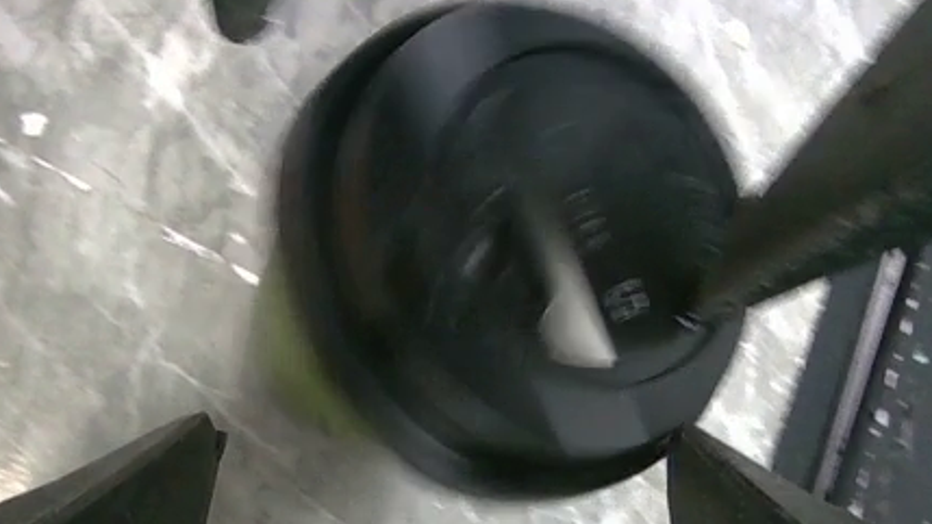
Does a 200 millimeters opening suffice to grasp the black lid at (511, 211) across its width? True or false?
True
Depth to the black lid at (511, 211), please.
136 millimeters
